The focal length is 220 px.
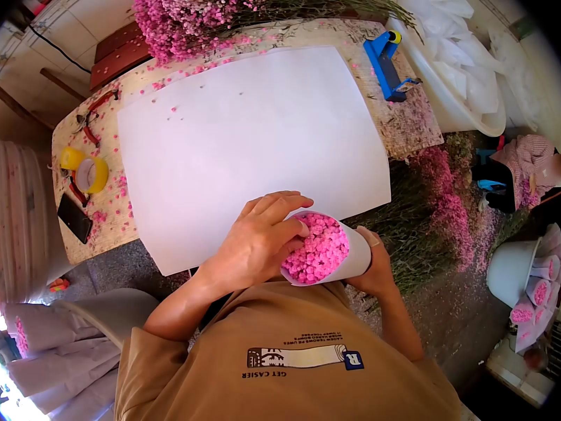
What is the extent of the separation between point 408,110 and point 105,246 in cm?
90.8

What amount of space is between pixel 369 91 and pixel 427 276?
119.3 cm

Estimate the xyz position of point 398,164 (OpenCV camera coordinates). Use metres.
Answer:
(0.640, -0.253, 1.027)

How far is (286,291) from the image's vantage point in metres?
0.348

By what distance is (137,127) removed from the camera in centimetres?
40.4

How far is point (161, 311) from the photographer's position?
0.902ft

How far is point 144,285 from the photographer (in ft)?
3.390

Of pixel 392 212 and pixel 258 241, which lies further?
pixel 392 212

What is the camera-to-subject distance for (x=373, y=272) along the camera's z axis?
38.5 centimetres

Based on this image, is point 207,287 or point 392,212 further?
point 392,212

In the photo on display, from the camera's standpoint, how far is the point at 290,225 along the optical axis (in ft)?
0.857

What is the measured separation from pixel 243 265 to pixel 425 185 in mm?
1188

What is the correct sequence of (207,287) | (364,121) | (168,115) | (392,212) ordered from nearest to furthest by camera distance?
(207,287), (168,115), (364,121), (392,212)

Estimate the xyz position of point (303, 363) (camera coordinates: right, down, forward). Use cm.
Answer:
(2.9, 17.4, 20.2)

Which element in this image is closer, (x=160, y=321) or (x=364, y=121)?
(x=160, y=321)

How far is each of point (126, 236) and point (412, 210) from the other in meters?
1.287

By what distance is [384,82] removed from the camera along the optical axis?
458 millimetres

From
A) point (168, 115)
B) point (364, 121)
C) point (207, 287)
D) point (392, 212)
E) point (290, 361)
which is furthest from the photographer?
point (392, 212)

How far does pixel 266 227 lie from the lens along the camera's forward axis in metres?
0.250

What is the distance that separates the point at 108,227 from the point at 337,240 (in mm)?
523

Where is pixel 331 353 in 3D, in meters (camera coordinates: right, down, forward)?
(0.063, 0.169, 0.212)

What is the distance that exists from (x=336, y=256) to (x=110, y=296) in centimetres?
111.0

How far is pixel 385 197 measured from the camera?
0.503 m
